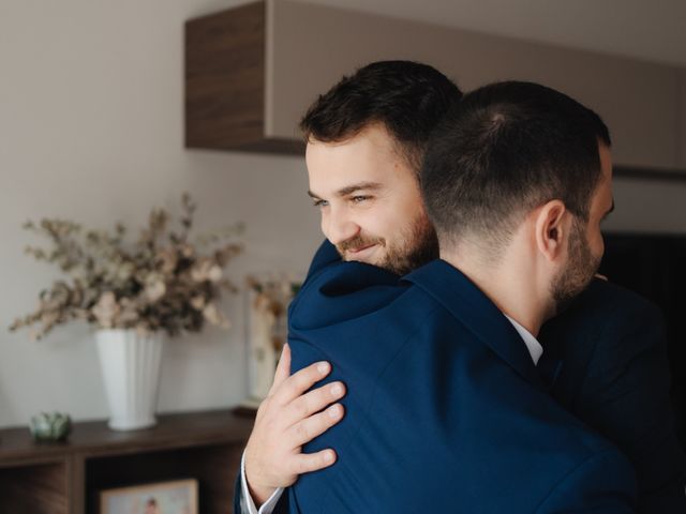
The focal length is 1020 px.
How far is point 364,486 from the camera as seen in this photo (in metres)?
1.14

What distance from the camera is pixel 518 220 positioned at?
117 cm

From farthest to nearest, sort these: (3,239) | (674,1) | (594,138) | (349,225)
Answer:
(674,1) → (3,239) → (349,225) → (594,138)

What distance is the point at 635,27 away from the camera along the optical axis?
4.41 m

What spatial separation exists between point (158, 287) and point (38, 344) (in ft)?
1.45

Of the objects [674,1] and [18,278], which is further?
[674,1]

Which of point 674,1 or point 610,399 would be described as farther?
point 674,1

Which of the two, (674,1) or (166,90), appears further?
(674,1)

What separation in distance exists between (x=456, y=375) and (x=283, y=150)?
2389 mm

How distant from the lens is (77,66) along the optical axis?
316 cm

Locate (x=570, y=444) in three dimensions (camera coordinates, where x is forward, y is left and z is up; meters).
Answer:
(1.02, -0.23, -0.19)

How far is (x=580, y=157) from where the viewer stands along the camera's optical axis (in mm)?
1179

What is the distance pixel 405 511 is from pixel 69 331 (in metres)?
2.25

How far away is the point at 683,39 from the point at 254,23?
92.4 inches

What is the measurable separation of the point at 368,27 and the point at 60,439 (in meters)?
1.56

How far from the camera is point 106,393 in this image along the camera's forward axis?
10.3 ft

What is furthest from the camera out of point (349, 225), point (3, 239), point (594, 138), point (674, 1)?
point (674, 1)

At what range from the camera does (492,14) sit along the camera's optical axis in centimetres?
396

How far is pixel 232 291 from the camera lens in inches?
132

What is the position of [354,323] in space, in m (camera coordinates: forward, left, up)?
(1.20, -0.01, -0.08)

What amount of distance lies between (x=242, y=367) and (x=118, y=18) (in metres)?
1.21

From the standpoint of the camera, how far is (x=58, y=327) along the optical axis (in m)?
3.12

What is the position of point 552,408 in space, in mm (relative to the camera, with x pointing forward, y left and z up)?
(1069, -219, -158)
